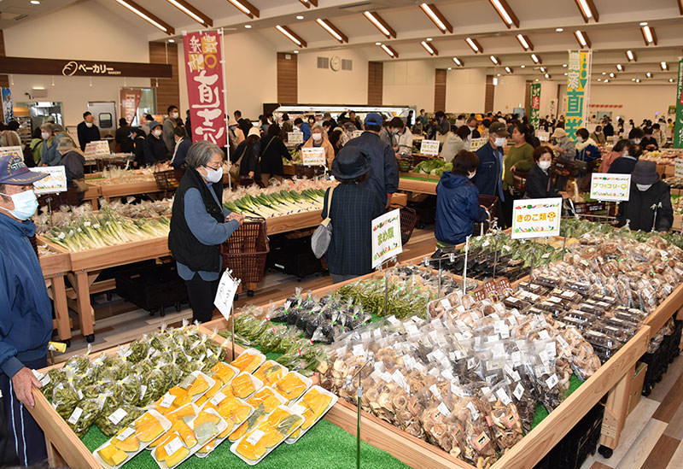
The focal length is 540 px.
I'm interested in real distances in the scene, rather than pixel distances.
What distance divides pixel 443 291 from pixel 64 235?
3.54 meters

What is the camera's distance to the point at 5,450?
2.56 metres

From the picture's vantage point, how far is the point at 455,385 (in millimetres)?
2201

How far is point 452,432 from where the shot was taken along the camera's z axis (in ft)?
6.63

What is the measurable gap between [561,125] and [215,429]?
68.4 feet

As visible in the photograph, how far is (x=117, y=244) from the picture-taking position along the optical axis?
195 inches

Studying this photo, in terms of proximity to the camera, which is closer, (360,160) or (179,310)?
(360,160)

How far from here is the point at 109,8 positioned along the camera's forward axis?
15.7m

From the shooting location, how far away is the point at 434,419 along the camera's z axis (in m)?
2.05

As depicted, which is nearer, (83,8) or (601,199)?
(601,199)

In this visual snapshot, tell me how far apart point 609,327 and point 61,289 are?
4277 mm

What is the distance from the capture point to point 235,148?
415 inches

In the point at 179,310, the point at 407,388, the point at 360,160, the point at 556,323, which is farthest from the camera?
the point at 179,310

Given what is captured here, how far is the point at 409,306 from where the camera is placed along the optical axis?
325 centimetres

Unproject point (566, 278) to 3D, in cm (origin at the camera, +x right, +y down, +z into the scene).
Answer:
(155, 31, 369)

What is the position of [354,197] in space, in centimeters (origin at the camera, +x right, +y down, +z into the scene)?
(9, -26, 375)

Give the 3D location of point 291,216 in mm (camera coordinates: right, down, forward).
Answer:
(-578, -207, 6215)

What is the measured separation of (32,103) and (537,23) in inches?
517

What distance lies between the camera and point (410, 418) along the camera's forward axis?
2.14m

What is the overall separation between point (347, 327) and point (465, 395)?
96 centimetres

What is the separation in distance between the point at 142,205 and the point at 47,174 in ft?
11.0

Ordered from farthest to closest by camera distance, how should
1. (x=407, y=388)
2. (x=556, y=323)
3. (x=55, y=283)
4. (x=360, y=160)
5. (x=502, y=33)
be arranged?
(x=502, y=33) → (x=55, y=283) → (x=360, y=160) → (x=556, y=323) → (x=407, y=388)

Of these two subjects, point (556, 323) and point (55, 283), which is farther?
point (55, 283)
